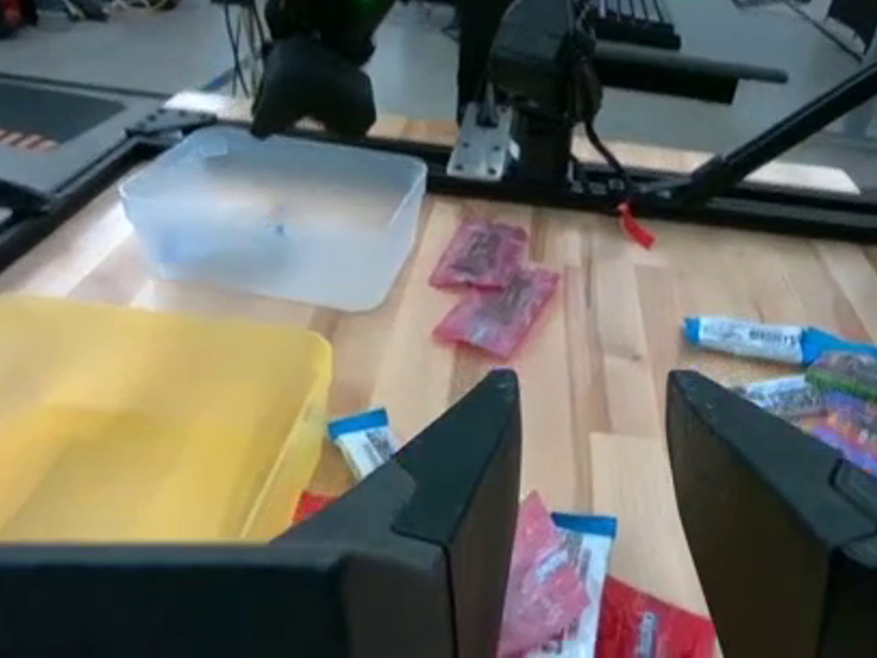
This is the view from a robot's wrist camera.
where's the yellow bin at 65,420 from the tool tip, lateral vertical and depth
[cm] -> Left by 26.1 cm, down by 14.3 cm, forward by 22.4 cm.
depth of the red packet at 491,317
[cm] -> 48.3 cm.
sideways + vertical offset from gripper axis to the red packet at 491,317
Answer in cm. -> Left by 4.0 cm, down by 13.5 cm.
